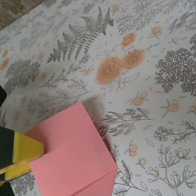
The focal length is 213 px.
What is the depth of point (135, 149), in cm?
25.1
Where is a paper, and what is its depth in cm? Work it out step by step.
Pixel: (76, 164)
Edge pixels: (37, 184), (116, 164)
Size in the image = sqrt((116 - 37)^2 + (184 - 164)^2) = 81 px
Real size ≈ 9.9 cm
Depth = focal length * real size / size in the image = 213 * 9.9 / 81 = 26.0 cm
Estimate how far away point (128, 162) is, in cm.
25.0
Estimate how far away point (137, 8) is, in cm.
33.3
